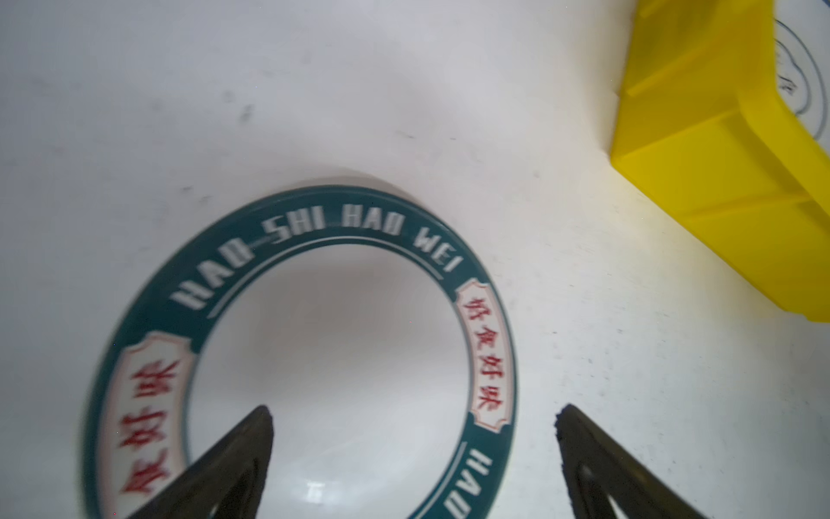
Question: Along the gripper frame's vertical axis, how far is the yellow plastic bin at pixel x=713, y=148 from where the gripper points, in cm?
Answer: up: 5.8 cm

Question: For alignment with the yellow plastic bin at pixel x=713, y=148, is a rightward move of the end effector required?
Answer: yes

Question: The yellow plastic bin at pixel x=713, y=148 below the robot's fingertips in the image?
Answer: no

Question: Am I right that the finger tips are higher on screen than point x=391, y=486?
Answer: yes

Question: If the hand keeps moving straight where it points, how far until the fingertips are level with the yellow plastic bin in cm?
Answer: 14.5 cm

